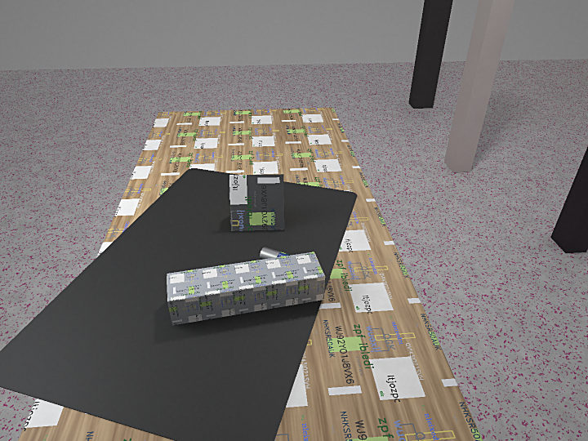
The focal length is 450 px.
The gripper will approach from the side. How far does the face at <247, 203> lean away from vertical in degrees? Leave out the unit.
28

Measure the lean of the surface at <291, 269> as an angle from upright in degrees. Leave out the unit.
90

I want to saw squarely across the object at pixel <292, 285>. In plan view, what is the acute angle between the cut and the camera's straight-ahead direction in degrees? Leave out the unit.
14

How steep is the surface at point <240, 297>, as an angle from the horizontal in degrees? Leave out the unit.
90

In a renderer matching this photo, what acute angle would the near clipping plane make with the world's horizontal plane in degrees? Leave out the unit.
55

